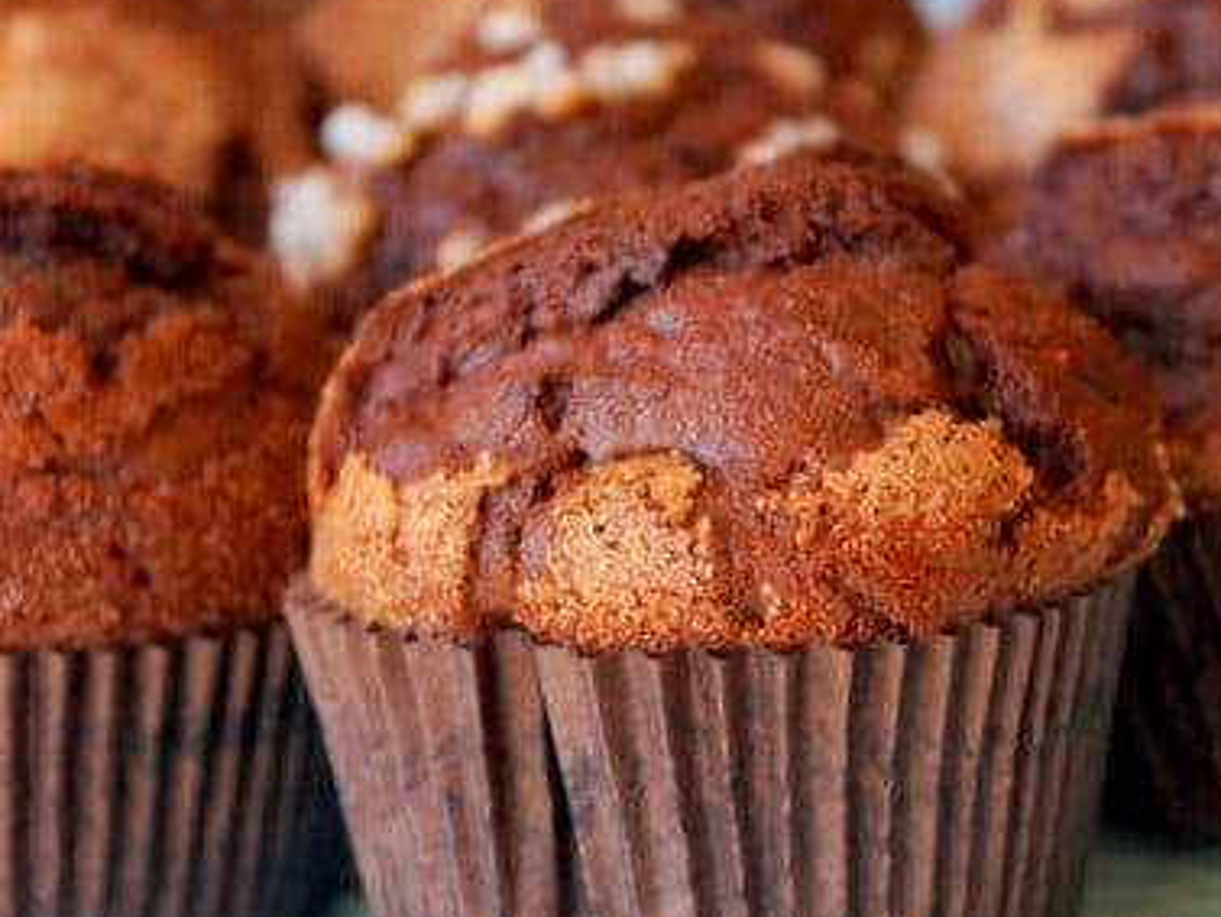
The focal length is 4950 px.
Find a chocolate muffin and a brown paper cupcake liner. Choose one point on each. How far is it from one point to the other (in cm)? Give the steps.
Chocolate muffin: at (727, 617), depth ≈ 40.1 cm
Brown paper cupcake liner: at (717, 821), depth ≈ 40.6 cm
Offset in the image plane ≈ 1.7 cm
Depth offset = 40.6 − 40.1 = 0.5 cm
Total distance = √(offset in the image plane² + depth offset²) = √(1.7² + 0.5²) = 1.8 cm
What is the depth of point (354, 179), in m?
0.486
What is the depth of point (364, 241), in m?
0.480
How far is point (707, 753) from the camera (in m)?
0.403
